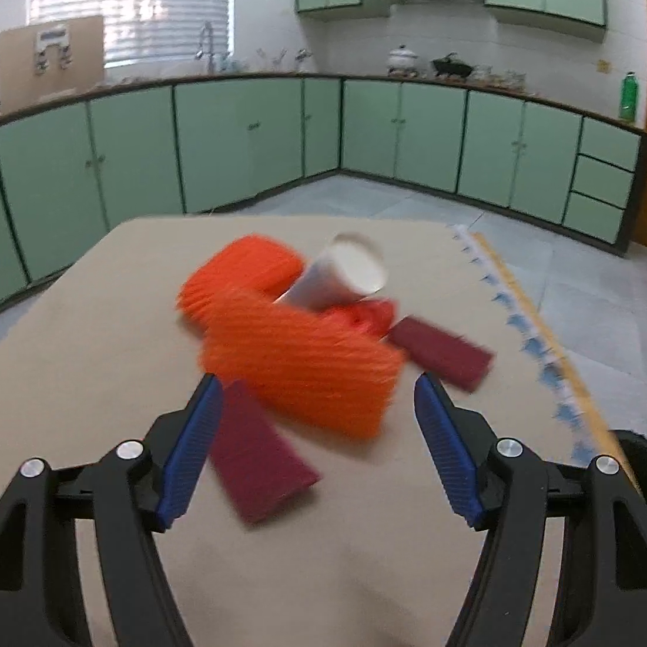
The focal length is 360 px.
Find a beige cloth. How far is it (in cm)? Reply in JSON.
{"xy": [372, 560], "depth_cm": 13.7}
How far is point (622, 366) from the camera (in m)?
0.863
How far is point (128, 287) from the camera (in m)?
0.348
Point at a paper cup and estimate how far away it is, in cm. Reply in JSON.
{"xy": [349, 271], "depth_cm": 25.1}
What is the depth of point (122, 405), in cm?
21.6
